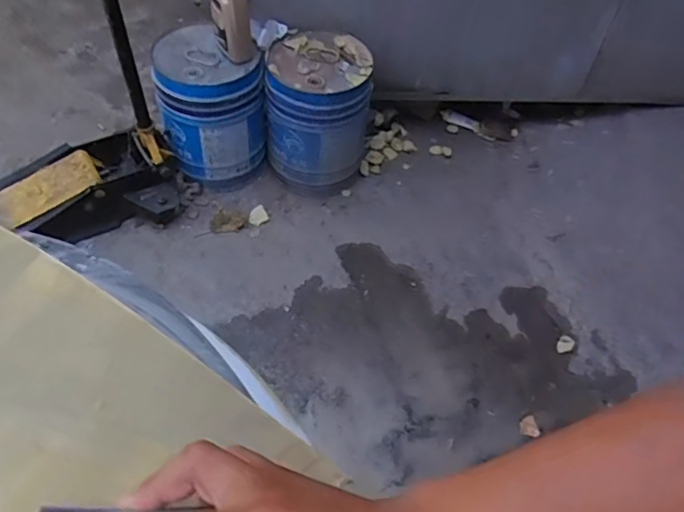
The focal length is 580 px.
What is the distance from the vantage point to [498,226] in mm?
1530

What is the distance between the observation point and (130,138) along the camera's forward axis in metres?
1.466

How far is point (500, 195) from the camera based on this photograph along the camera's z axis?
5.187 ft

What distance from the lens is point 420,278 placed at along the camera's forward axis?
4.639 ft

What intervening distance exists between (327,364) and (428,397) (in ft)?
0.739

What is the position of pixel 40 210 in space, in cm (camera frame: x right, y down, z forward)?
(-69.7, -10.5, 132.9)

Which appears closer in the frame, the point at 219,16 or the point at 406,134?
the point at 219,16

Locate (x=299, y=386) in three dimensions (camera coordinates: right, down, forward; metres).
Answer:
(-0.088, 0.273, 1.207)

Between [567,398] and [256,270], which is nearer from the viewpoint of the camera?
[567,398]

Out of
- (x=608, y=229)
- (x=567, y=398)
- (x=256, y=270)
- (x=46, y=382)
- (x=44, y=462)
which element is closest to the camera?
(x=44, y=462)

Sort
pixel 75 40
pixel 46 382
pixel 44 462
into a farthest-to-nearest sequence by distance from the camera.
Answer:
pixel 75 40
pixel 46 382
pixel 44 462

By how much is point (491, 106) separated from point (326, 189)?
569mm

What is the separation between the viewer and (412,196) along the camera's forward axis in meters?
1.587

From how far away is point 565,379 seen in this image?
50.34 inches

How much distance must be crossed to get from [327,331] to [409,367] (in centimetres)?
19.9

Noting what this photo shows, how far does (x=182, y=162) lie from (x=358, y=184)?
47.8 cm

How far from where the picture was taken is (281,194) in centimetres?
153.7

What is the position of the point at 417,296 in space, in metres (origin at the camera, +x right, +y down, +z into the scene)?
(0.182, 0.097, 1.381)

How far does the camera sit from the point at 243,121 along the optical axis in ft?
4.687

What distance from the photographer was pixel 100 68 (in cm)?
186.2

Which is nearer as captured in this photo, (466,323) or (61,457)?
(61,457)

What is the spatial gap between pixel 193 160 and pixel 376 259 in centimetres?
52.9

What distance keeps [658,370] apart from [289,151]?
0.993m
